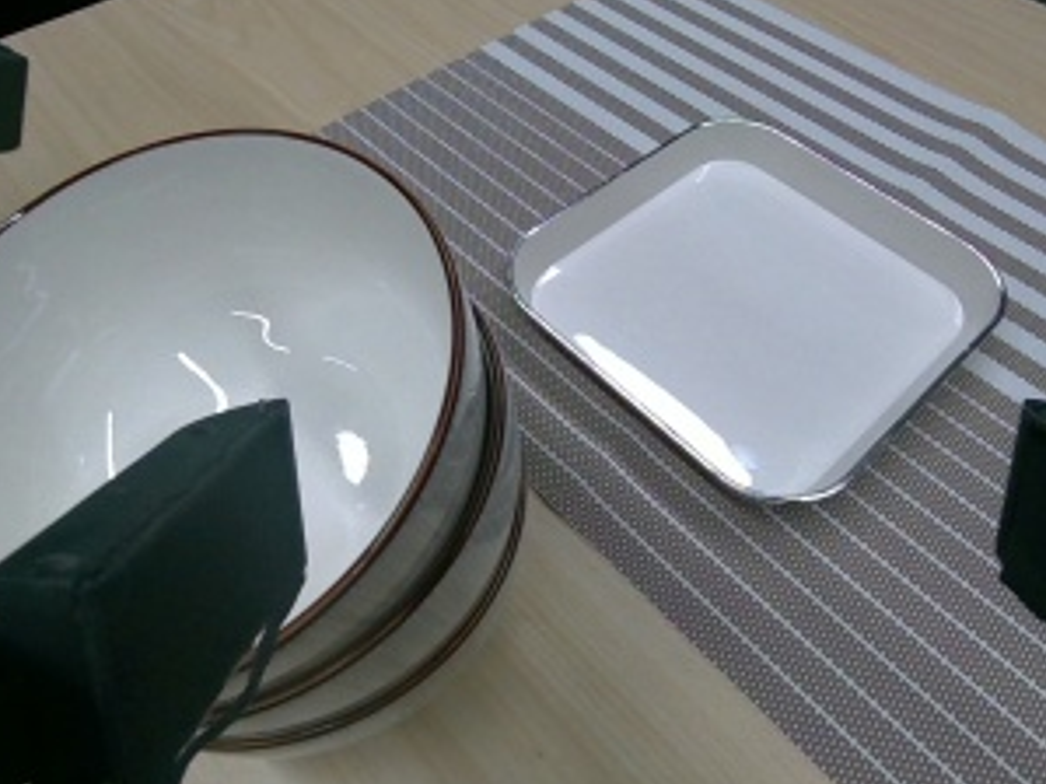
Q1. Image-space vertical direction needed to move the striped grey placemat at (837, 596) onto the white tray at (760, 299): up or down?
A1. up

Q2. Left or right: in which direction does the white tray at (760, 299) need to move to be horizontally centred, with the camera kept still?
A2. left

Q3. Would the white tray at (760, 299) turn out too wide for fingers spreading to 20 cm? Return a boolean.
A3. false

